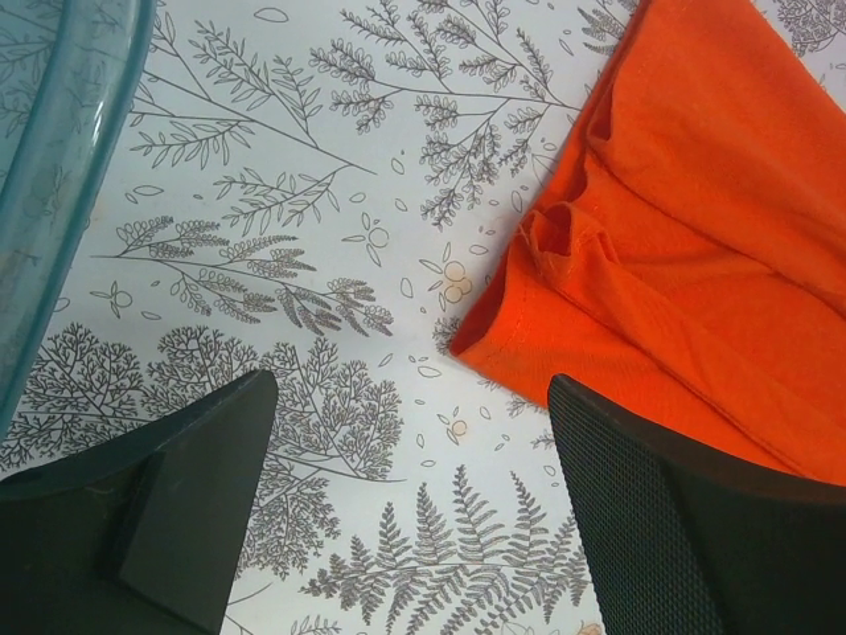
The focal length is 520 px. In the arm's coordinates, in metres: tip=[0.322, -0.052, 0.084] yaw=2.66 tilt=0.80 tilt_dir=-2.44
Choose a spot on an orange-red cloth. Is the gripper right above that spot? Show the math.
Orange-red cloth: pixel (670, 277)
Going straight down, the gripper lands at: (348, 341)
Error right in the picture ≈ 0.160 m
Error up in the picture ≈ 0.024 m
Picture right, in the arm's axes = (cos(yaw), sin(yaw)) = (cos(2.66), sin(2.66)) = (-0.886, 0.463)
Picture up, in the arm's axes = (-sin(yaw), cos(yaw)) = (-0.463, -0.886)
Move = error right × picture right + error up × picture up = 0.160 × (-0.886, 0.463) + 0.024 × (-0.463, -0.886) = (-0.153, 0.053) m
Goal = tip + move = (0.322, -0.052) + (-0.153, 0.053) = (0.169, 0.001) m
Distance to move = √((-0.153)² + 0.053²) = 0.162 m
Lined up (within 0.02 m)? 0.162 ≥ 0.02, so no
